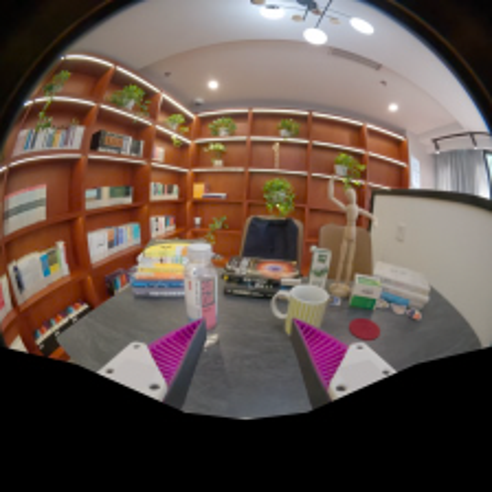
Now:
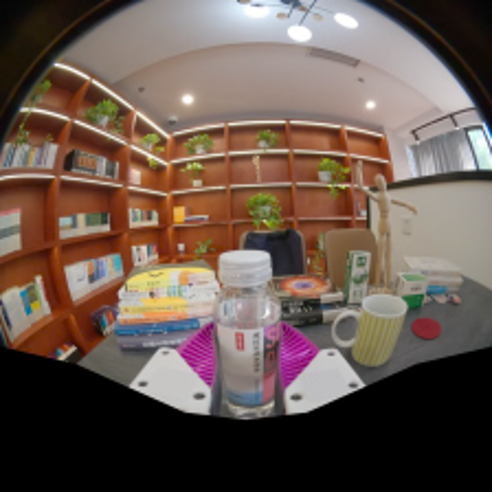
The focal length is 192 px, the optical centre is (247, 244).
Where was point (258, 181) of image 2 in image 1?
[275, 167]
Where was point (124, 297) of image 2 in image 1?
[141, 261]
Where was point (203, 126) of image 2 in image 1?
[227, 109]
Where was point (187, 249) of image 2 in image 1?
[203, 223]
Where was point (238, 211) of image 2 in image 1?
[254, 193]
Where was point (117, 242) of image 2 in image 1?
[137, 213]
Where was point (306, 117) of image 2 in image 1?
[329, 111]
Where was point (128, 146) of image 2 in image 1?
[153, 126]
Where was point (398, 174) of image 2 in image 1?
[415, 179]
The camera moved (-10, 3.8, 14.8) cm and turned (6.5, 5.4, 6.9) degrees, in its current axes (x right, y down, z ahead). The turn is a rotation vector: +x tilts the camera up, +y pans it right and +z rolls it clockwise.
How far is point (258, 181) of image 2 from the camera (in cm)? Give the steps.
Same point in image 1: (275, 167)
Lens distortion: too large to triangulate
Depth by eye ≈ 234.7 cm
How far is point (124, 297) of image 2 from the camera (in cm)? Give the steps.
Same point in image 1: (141, 261)
Lens distortion: too large to triangulate
Depth by eye ≈ 32.4 cm
